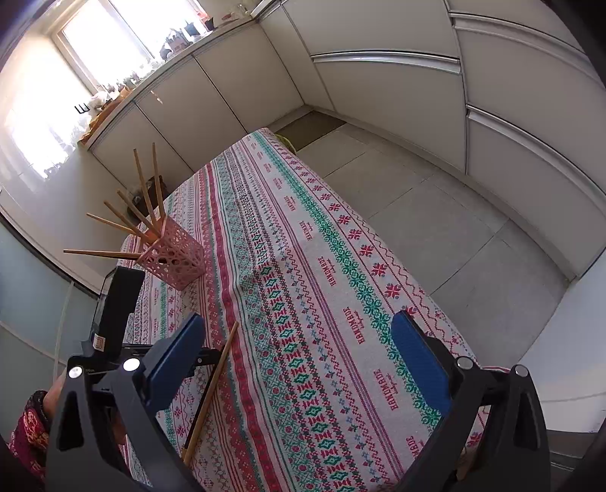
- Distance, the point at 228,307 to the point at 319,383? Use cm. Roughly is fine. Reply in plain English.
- About 16 centimetres apart.
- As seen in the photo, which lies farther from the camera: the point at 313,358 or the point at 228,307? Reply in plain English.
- The point at 228,307 is the farther one.
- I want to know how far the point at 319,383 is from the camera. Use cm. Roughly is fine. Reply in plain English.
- 19 centimetres, roughly.
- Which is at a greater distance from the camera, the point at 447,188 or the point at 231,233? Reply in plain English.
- Farther: the point at 447,188
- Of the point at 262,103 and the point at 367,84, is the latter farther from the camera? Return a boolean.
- false
